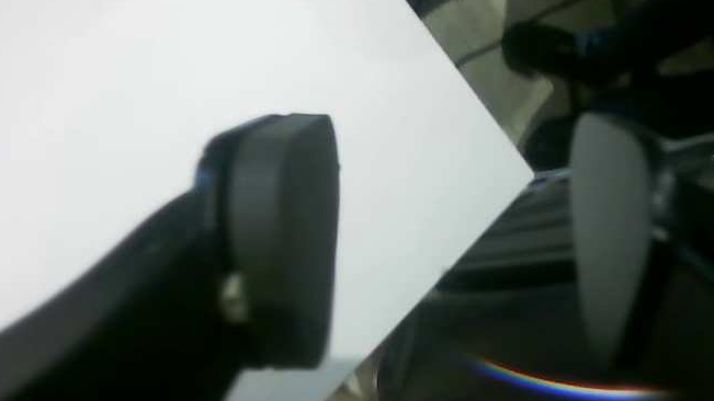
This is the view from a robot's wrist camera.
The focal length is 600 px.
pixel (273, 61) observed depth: 25.3 cm
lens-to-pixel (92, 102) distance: 22.9 cm
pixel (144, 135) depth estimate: 23.2 cm
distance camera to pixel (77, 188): 22.3 cm
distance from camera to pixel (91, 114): 22.8 cm
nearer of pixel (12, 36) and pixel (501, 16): pixel (12, 36)
